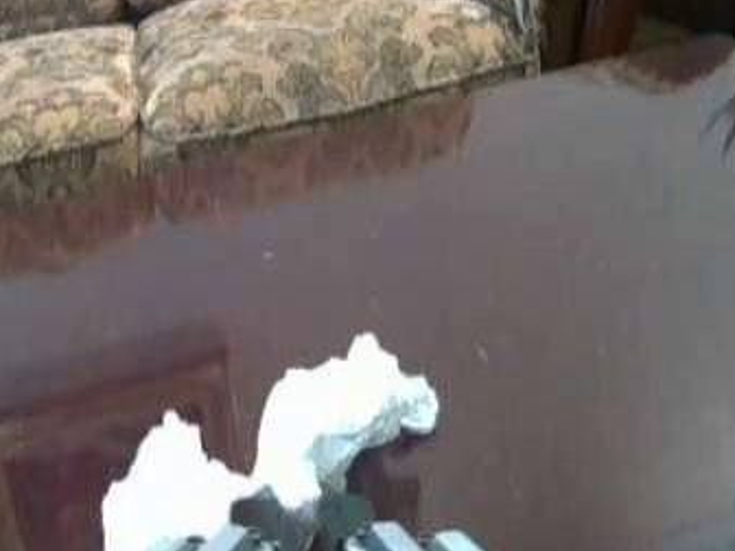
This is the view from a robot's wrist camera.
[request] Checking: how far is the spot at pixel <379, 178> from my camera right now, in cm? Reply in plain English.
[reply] The camera is separated from the spot at pixel <379, 178> by 45.8 cm.
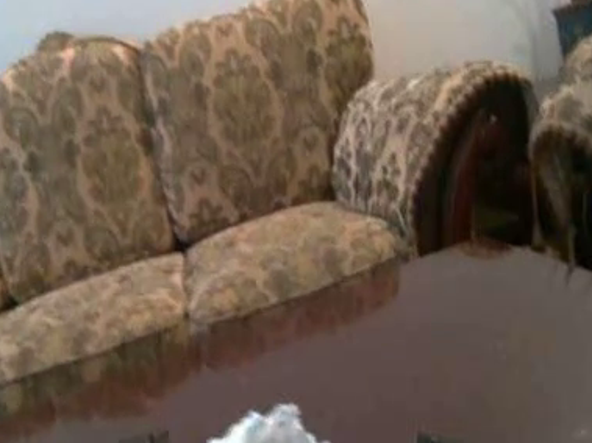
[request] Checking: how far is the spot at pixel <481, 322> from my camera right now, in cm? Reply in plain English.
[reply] The camera is separated from the spot at pixel <481, 322> by 55.5 cm.
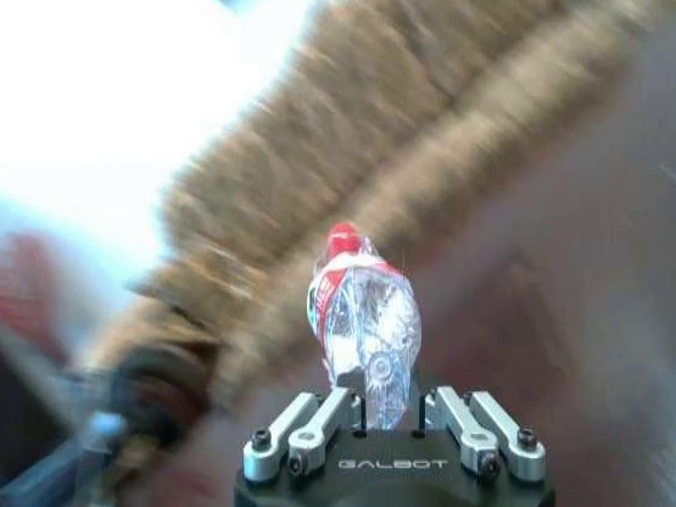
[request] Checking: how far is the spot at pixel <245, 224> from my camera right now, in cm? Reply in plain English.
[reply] The camera is separated from the spot at pixel <245, 224> by 152.4 cm.
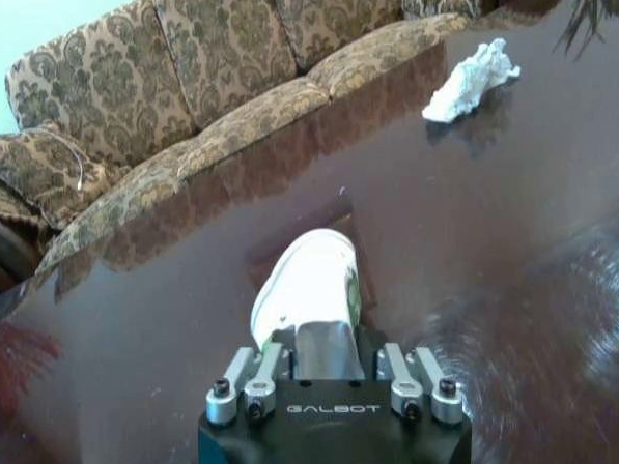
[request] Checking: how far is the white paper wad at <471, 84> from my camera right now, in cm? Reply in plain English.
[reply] The camera is separated from the white paper wad at <471, 84> by 42.2 cm.
